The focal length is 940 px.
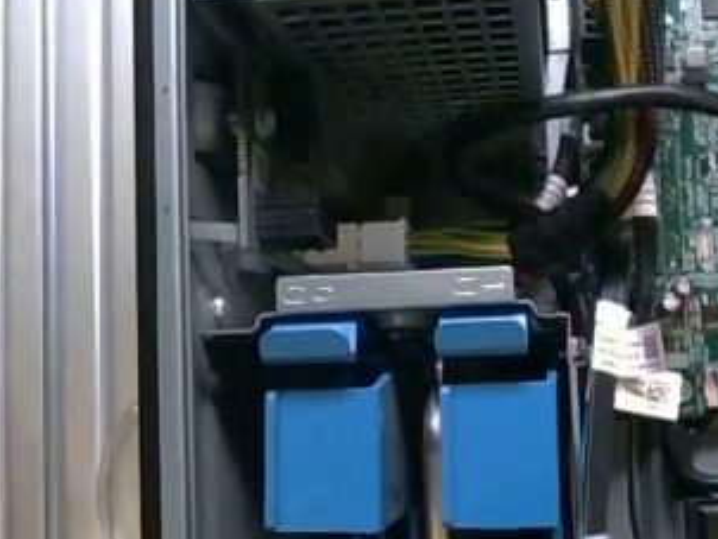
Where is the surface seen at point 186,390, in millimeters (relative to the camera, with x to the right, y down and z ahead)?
(-29, 21, 166)

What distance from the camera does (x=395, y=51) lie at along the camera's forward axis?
201mm

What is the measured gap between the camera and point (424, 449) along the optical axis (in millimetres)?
177

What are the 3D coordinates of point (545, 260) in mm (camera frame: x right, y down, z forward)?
(49, -2, 239)

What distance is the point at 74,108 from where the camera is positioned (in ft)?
1.231

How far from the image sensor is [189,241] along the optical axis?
6.76 inches

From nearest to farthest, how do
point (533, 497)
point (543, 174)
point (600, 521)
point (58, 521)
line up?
point (533, 497)
point (600, 521)
point (543, 174)
point (58, 521)

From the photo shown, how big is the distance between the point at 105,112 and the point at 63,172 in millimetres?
28

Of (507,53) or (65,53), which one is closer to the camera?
(507,53)

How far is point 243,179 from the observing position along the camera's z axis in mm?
194

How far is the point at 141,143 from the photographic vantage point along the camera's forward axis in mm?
173

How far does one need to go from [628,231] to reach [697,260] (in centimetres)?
5.3

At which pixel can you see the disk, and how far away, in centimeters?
[498,438], 16.5 centimeters

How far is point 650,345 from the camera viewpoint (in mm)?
237

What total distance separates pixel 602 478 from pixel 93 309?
21.1cm

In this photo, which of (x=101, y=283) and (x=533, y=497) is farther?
(x=101, y=283)

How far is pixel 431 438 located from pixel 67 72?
261 mm

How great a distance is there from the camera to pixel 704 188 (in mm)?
294
